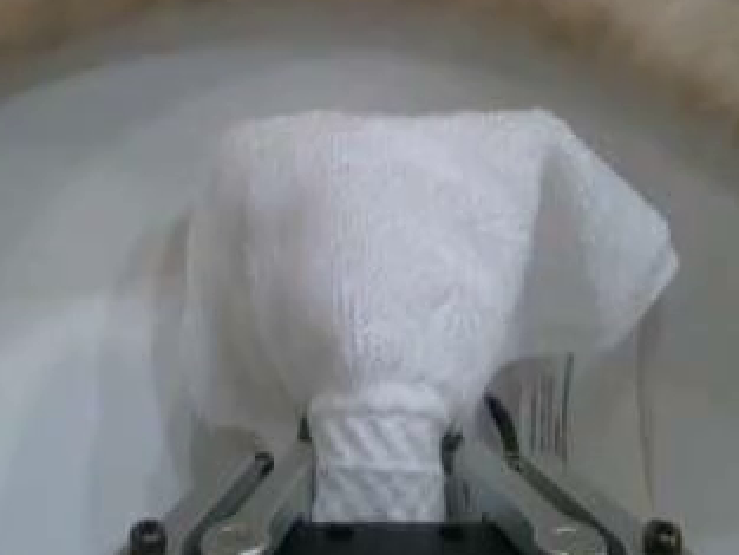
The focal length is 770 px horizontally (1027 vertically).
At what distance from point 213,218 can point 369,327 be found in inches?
2.21

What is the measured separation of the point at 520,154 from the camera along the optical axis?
0.203 metres

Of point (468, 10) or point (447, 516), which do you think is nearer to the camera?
point (447, 516)

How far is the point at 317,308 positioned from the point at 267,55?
83 mm

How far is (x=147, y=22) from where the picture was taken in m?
0.217

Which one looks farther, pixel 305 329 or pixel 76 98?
pixel 76 98

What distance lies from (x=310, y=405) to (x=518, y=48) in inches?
4.29

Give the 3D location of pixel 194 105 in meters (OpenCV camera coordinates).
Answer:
(-0.054, -0.039, 0.228)

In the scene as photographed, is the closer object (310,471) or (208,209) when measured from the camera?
(310,471)

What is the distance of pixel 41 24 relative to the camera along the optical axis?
0.195 metres

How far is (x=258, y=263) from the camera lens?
19.0 centimetres

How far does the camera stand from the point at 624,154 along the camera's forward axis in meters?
0.228

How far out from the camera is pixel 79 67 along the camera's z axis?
0.210m

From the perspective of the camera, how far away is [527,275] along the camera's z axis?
202mm

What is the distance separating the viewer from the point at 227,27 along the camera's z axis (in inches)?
8.96

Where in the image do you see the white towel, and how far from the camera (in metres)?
(390, 270), 0.180 metres

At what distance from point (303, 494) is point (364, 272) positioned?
0.043m

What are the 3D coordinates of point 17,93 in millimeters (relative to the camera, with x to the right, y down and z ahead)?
(-96, -37, 201)
